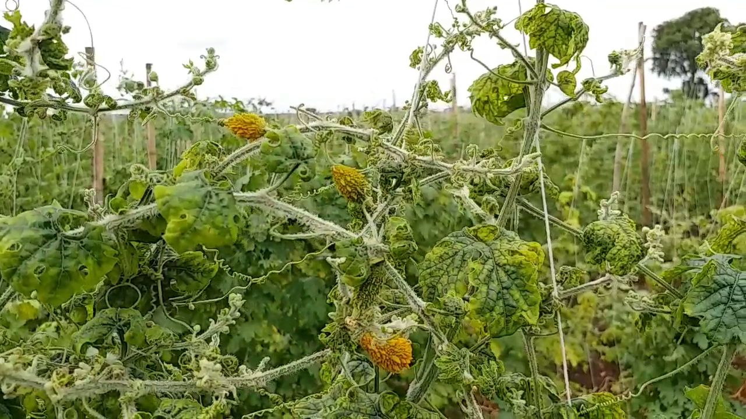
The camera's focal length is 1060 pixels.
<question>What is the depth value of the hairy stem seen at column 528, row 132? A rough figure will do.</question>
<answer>868 mm</answer>
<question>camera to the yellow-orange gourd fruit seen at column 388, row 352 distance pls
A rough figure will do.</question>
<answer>804 mm</answer>
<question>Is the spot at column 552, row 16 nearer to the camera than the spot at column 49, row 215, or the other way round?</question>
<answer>the spot at column 49, row 215</answer>
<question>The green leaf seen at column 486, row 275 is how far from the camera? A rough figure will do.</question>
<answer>774 mm</answer>
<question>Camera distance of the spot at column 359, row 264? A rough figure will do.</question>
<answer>739 mm</answer>
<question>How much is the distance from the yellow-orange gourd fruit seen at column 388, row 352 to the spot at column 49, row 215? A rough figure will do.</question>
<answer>268 mm</answer>
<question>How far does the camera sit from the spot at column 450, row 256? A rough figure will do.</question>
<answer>791 mm</answer>
